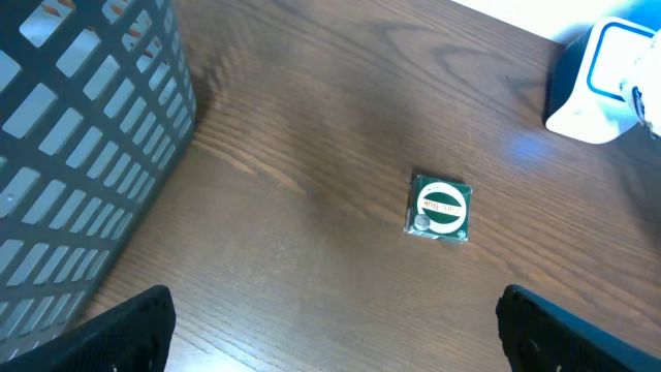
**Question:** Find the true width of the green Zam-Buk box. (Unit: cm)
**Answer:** My estimate is 6.5 cm.

